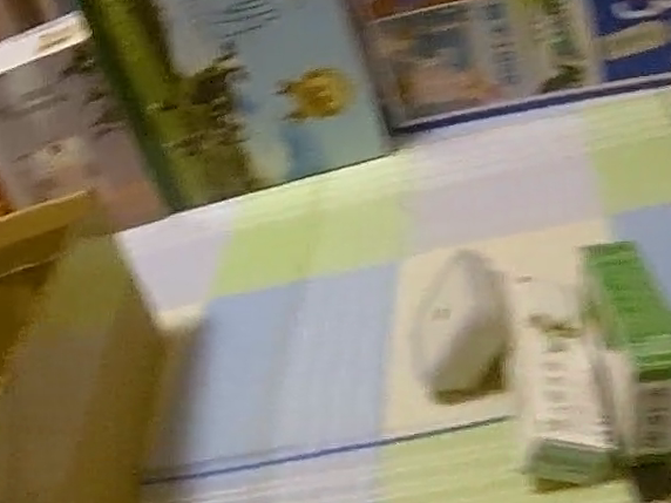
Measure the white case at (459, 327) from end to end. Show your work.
True span ≈ 8.1 cm
Opposite edges: (455, 253), (463, 400)
Span in the image = √((463 − 455)² + (400 − 253)²) = 147 px
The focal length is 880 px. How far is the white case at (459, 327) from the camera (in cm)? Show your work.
Distance from the camera = focal length × true span / span in the image = 880 × 8.1 / 147 = 48.5 cm
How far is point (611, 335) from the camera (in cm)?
39.3
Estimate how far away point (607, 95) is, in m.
0.691
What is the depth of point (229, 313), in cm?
61.3
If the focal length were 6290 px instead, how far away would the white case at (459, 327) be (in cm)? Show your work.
Distance from the camera = focal length × true span / span in the image = 6290 × 8.1 / 147 = 346.6 cm
